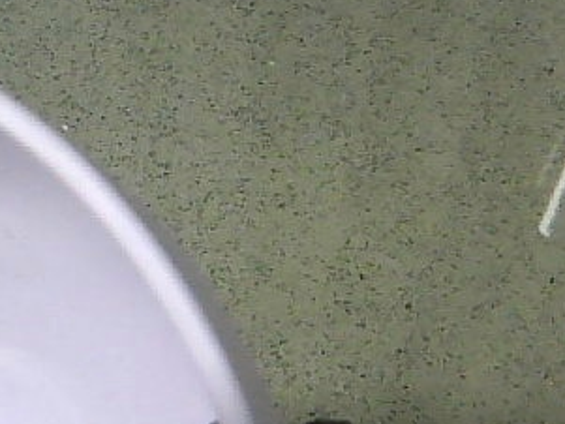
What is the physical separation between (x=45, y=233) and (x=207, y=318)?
4.5cm

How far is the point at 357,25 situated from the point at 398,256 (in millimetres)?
158

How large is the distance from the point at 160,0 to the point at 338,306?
0.738 feet

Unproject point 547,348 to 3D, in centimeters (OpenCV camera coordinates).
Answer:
(12.5, 6.5, 43.9)

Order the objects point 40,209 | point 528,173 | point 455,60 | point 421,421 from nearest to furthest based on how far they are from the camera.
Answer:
point 40,209, point 421,421, point 528,173, point 455,60

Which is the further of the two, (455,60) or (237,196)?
(455,60)

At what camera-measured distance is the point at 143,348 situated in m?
0.138

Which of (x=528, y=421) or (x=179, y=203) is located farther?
(x=179, y=203)

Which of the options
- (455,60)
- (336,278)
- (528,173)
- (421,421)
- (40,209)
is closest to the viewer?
(40,209)

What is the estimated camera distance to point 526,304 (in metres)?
0.452

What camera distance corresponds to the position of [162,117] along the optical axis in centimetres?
50.5

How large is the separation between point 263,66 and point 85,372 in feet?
1.307

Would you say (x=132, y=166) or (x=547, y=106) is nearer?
(x=132, y=166)

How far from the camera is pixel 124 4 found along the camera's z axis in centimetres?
55.4

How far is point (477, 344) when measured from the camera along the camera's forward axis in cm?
43.9

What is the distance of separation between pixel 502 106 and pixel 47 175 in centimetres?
42.6

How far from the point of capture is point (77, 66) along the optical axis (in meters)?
0.526

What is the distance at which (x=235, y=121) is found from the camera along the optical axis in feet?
1.661

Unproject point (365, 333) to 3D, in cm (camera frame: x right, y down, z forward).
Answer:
(3.9, 5.8, 44.0)

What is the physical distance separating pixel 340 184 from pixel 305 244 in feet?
0.138

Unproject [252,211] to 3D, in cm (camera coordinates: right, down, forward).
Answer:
(-1.5, 0.0, 47.3)

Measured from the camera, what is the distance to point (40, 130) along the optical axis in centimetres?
11.0

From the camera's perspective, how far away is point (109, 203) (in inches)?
4.19
